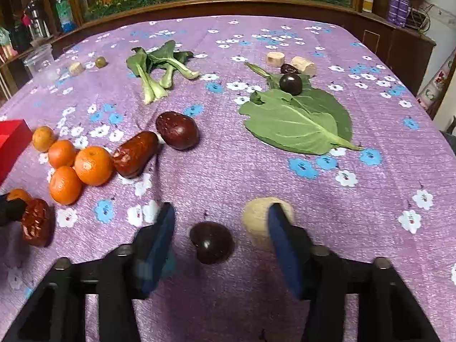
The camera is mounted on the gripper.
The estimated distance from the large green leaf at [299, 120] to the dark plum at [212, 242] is 14.5 centimeters.
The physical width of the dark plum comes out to 2.5 centimeters.
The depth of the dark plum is 12.3 centimeters.
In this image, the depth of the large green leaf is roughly 20.7 centimeters.
